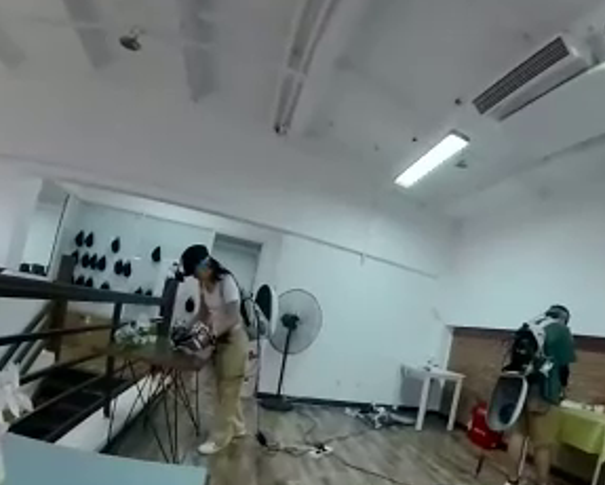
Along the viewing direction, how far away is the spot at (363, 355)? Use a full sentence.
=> From the viewpoint of this photo, the spot at (363, 355) is 4.00 metres away.
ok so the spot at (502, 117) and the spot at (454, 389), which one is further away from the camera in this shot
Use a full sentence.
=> Between the spot at (502, 117) and the spot at (454, 389), the one lying at greater depth is the spot at (454, 389).
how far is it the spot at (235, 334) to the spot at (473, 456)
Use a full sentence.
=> The 3D distance between the spot at (235, 334) and the spot at (473, 456) comes to 2.49 metres.
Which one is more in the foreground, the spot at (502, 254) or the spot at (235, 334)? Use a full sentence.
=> Of the two, the spot at (502, 254) and the spot at (235, 334), the one nearest the camera is the spot at (235, 334).
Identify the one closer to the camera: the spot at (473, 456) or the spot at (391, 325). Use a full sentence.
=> Between the spot at (473, 456) and the spot at (391, 325), the lens is nearest to the spot at (473, 456).
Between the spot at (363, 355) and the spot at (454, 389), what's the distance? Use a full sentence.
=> Taking depth into account, the spot at (363, 355) and the spot at (454, 389) are 1.32 metres apart.
